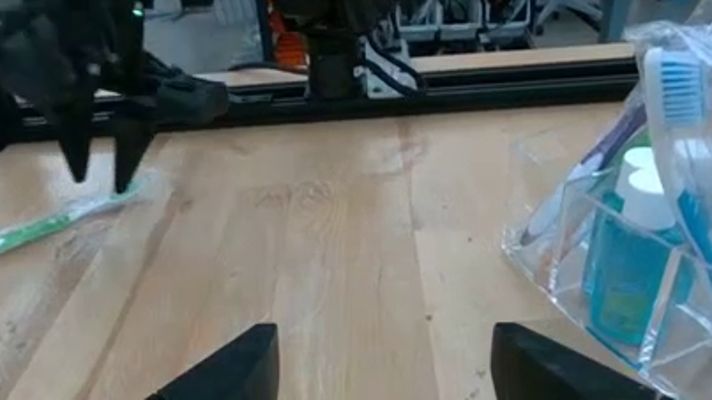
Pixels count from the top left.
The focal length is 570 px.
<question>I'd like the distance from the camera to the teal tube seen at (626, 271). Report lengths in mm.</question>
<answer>280</answer>
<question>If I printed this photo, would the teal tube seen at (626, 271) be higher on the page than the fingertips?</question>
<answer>yes</answer>
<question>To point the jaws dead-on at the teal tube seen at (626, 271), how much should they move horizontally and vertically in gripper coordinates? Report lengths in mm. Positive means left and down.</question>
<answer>[-136, 54]</answer>
